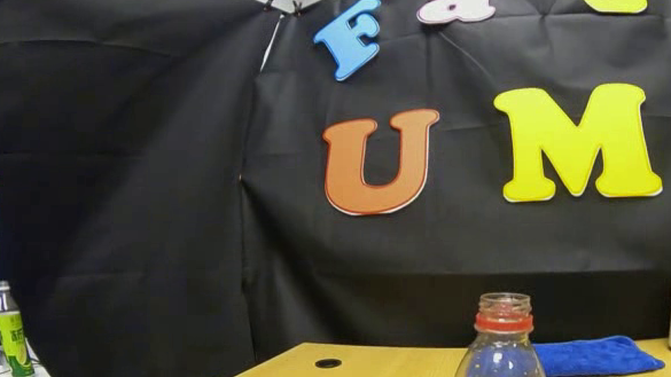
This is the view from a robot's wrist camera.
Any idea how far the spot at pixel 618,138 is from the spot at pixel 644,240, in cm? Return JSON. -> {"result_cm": 24.2}
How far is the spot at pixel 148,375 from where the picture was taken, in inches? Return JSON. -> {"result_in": 26.7}
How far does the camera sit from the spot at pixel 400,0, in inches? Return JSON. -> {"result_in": 39.9}
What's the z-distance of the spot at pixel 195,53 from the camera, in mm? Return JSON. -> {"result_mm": 997}
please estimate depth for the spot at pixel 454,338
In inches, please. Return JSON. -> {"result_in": 25.5}
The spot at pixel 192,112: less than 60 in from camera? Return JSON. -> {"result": true}
